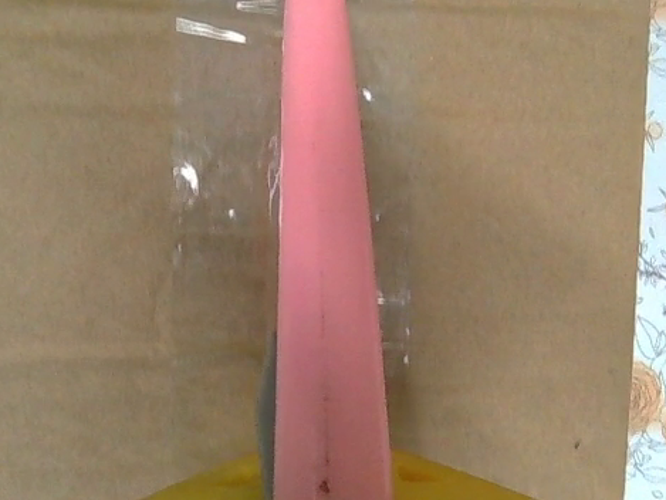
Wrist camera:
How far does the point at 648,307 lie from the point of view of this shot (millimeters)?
301

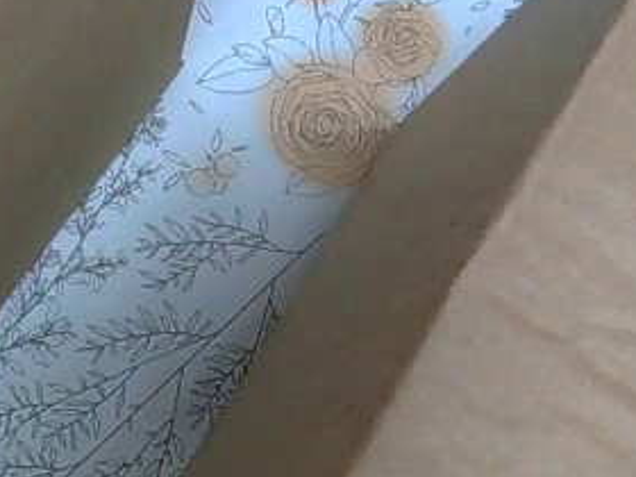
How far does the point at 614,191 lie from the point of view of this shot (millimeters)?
124

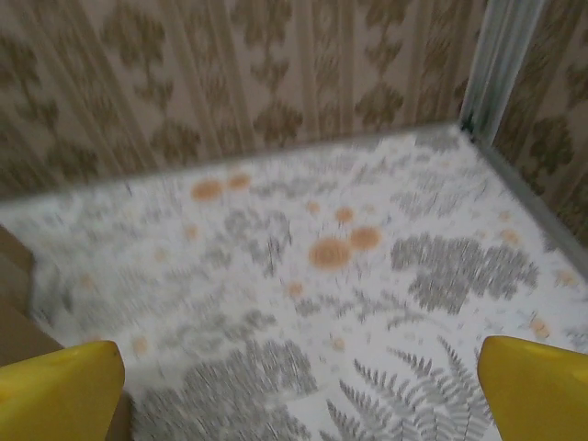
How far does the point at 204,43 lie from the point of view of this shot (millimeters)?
406

